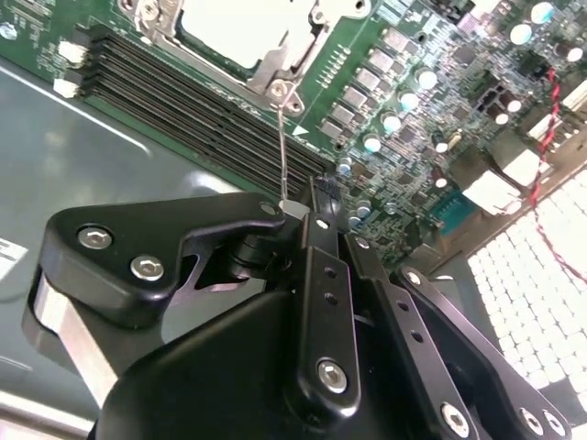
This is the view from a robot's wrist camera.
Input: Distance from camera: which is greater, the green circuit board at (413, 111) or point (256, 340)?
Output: It would be the green circuit board at (413, 111).
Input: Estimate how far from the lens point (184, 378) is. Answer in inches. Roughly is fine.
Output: Close to 2 in.
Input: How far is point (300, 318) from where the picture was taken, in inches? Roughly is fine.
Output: Maybe 3 in.
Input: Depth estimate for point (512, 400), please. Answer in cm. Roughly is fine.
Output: 8 cm from the camera.
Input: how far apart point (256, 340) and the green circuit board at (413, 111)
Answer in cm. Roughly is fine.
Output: 15 cm or so.
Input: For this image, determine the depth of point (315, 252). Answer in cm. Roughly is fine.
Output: About 10 cm from the camera.
